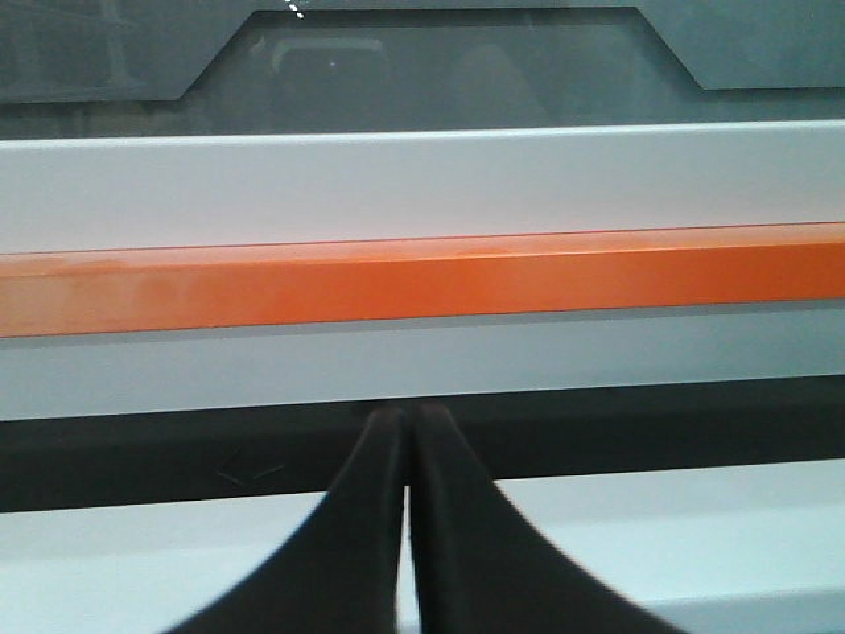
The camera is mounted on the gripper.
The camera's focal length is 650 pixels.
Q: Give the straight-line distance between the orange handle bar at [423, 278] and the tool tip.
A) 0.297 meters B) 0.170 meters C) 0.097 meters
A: C)
